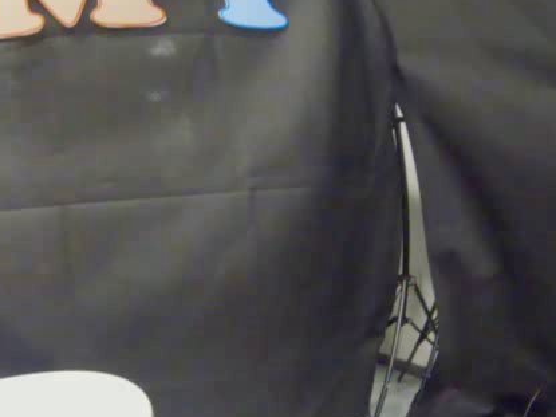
1. Depth comparison between the light stand at [402, 223] and the surface at [71, 126]: which is farther?
The light stand at [402, 223] is more distant.
2. Can you tell me whether the surface at [252, 374] or the surface at [19, 63] is closer to the camera?
The surface at [19, 63] is closer.
3. What is the depth value of the surface at [127, 199]? Answer in cm.
72.4 centimeters or so.
4. How far would I have to move to get from the light stand at [402, 223] to the surface at [19, 63] in a straight line? Answer in cm.
93.8 centimeters or so.
5. Please verify whether the lens is less than 41 centimeters from the surface at [228, 377].
No
